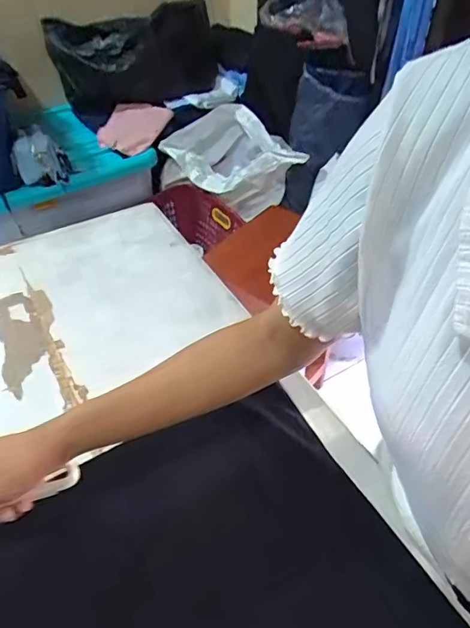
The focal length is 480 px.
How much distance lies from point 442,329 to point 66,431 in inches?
11.17

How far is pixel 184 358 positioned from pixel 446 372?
0.758ft

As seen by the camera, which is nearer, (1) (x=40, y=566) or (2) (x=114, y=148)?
(1) (x=40, y=566)

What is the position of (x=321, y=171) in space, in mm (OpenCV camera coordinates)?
(282, -464, 1564)

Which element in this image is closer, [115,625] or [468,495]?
[468,495]

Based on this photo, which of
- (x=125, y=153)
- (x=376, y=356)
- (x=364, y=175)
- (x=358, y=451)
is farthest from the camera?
(x=125, y=153)

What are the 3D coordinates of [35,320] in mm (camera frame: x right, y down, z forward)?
(-241, 8, 582)

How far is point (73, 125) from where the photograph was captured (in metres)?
1.714

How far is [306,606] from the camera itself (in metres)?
0.346

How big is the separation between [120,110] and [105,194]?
31.0cm

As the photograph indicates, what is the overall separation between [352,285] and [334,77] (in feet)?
4.580

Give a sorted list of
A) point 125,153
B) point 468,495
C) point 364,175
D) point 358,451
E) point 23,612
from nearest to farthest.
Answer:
point 468,495 < point 364,175 < point 23,612 < point 358,451 < point 125,153

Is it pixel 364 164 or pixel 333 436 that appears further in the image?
pixel 333 436

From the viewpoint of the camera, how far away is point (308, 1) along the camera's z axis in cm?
154.0

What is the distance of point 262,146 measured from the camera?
1.545m

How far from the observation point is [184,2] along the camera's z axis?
5.788 ft

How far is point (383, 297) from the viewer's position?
0.271 m

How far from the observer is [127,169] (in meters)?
1.538

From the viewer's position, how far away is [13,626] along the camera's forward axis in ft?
1.236

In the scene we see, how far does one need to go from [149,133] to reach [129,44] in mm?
299

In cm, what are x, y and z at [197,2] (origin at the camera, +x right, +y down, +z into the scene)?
(-14.5, -120.4, 186.1)

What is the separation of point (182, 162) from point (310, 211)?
1.399 meters

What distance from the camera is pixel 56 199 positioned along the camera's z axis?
1.495 meters
